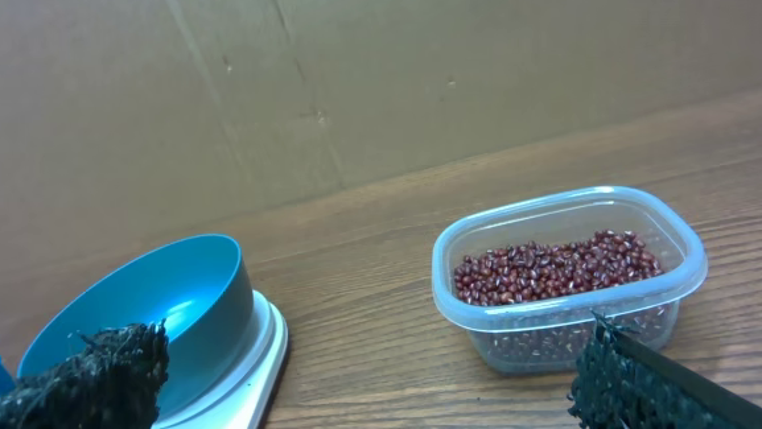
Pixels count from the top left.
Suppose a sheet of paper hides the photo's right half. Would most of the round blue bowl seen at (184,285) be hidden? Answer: no
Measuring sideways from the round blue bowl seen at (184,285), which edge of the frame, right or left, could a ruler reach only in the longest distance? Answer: right
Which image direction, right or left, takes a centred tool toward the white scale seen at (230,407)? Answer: left
